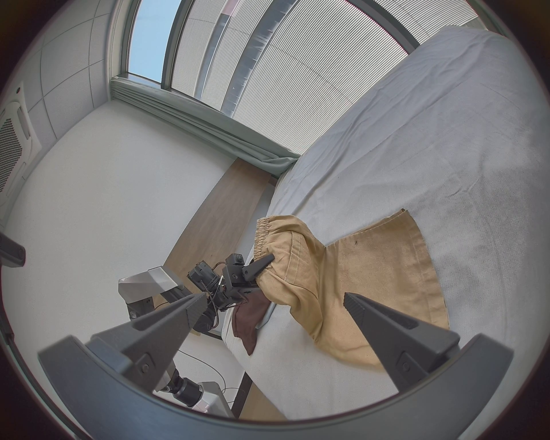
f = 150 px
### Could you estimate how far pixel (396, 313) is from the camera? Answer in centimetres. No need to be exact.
5 centimetres

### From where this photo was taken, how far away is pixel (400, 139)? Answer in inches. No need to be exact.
12 inches

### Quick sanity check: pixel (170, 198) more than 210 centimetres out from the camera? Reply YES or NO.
NO

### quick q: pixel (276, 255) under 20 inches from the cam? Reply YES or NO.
YES

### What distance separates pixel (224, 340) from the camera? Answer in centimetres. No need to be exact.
67 centimetres

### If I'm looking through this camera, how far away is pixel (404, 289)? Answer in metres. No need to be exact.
0.18 metres

